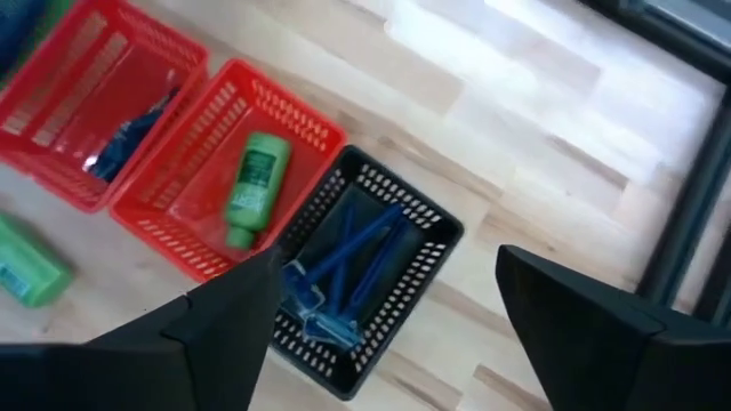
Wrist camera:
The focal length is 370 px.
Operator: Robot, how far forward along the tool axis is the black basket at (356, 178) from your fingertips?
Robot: 0.214 meters or so.
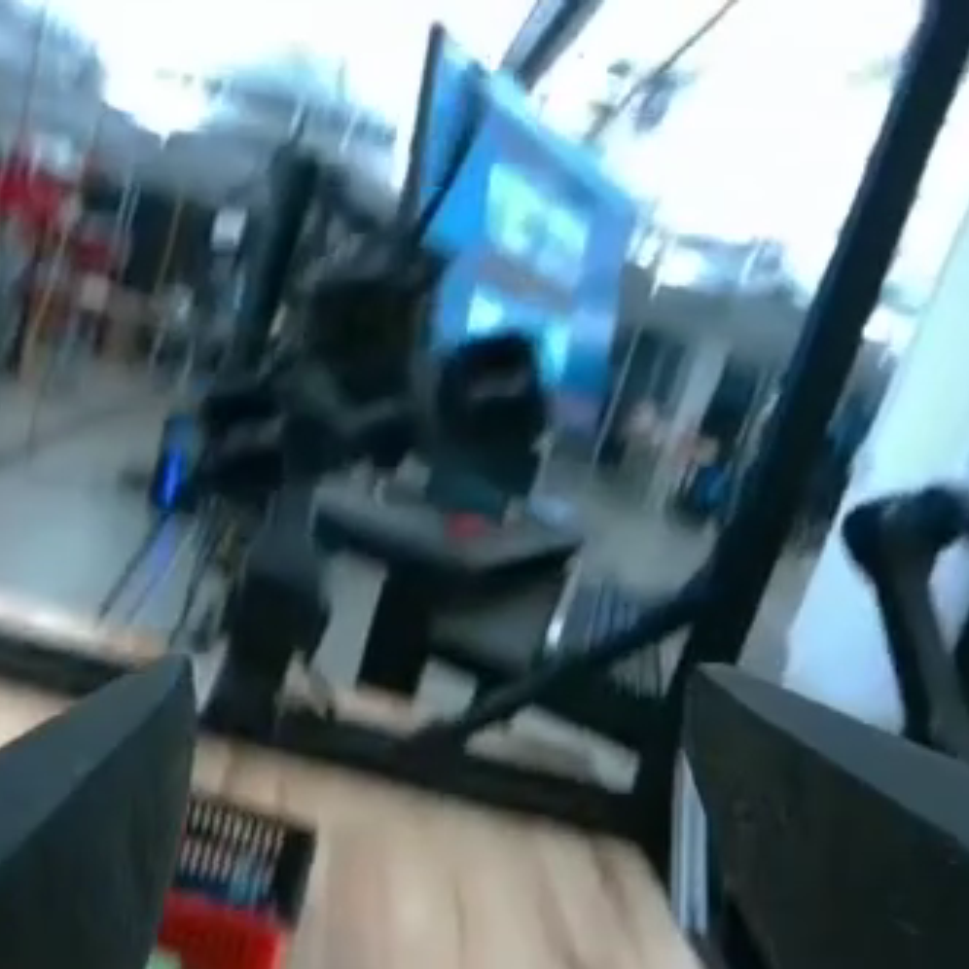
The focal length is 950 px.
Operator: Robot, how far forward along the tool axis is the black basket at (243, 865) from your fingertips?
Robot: 0.324 meters or so.
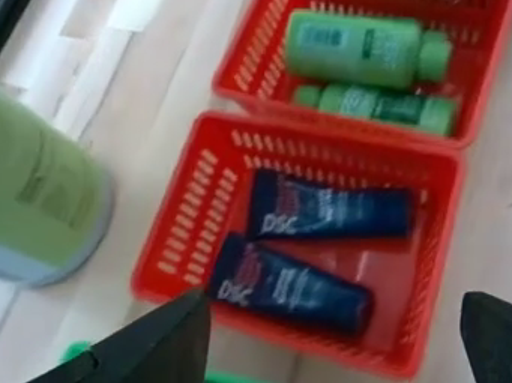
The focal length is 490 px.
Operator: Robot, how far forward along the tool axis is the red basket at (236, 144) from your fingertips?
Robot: 0.194 meters or so.
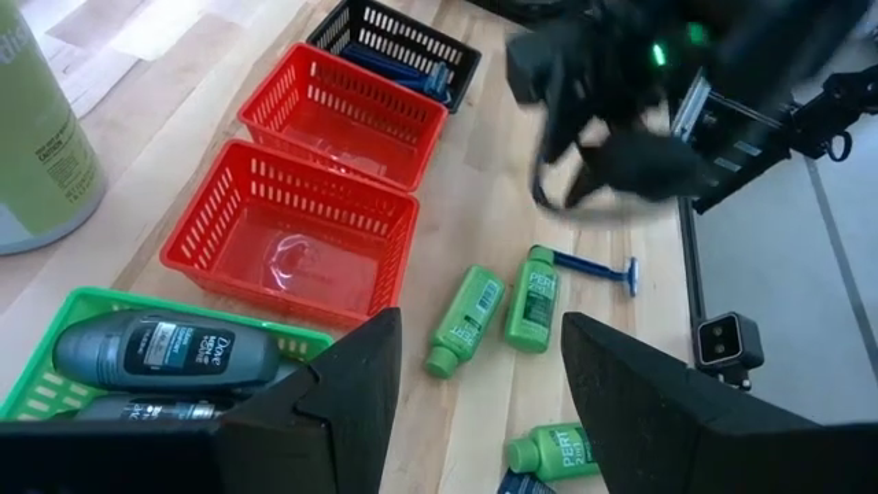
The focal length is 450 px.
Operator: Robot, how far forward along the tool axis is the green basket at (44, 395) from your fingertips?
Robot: 0.098 meters or so.
